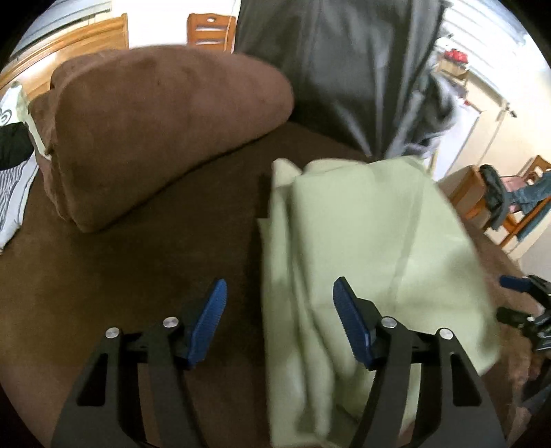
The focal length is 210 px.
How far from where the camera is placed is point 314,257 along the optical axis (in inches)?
7.30

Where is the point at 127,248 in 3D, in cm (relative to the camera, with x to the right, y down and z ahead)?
(-17.9, 2.5, 20.8)

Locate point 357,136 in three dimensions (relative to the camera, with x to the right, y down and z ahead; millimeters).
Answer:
(169, -191, 390)

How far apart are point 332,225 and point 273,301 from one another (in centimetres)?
9.7

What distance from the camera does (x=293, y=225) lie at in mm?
208

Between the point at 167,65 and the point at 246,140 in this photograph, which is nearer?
the point at 167,65

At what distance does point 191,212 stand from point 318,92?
32.8cm

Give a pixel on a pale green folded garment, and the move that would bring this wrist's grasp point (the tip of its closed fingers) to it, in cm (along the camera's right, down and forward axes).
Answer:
(362, 241), offset (8.7, -2.0, 7.1)

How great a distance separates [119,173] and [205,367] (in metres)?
0.210

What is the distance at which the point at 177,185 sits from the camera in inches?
11.05

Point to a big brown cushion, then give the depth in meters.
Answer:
(155, 121), 0.191 meters

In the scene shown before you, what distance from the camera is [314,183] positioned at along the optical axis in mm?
238

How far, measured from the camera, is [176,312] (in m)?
0.175

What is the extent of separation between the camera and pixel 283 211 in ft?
0.717

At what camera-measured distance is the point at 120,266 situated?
192 mm

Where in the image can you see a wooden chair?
(482,203)

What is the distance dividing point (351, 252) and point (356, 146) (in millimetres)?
310

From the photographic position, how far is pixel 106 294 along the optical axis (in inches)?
6.57

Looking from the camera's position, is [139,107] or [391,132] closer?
[139,107]
